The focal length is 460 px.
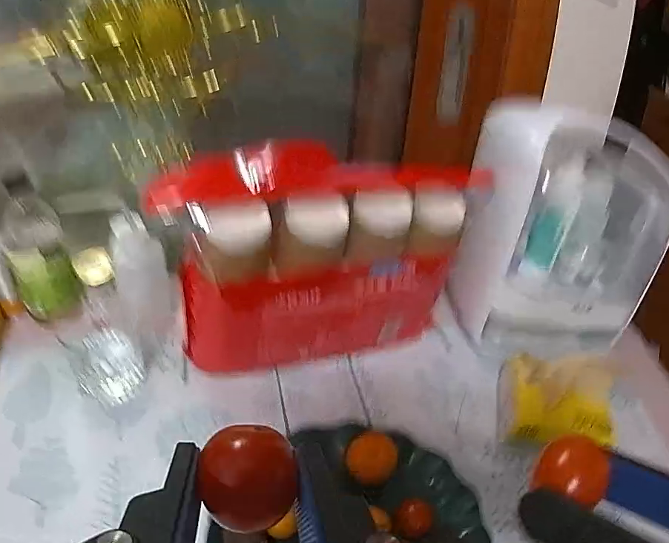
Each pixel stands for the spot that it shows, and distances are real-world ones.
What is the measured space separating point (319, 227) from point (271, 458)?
291 millimetres

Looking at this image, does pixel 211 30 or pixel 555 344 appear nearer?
pixel 211 30

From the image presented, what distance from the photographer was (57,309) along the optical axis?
18.43 inches

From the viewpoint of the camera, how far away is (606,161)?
51.6cm

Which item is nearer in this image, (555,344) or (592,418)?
(592,418)

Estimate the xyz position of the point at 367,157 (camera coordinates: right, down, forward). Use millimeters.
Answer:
(49, -157, 616)

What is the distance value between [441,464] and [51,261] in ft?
1.51

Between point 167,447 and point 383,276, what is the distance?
0.857 feet

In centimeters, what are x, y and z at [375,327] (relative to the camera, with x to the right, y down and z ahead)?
(4.5, 5.9, 48.8)

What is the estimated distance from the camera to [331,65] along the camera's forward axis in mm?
528

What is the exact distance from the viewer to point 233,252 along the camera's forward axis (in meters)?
0.35

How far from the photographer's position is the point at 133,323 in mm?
482

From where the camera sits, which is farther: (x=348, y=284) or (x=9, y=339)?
(x=9, y=339)

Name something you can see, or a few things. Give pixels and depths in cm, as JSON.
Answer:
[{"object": "red tomato", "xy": [247, 488], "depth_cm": 9.7}]

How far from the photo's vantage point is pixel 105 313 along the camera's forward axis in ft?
1.60

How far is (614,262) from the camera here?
1.653 feet

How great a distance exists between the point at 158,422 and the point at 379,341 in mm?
257

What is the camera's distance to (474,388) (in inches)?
19.72
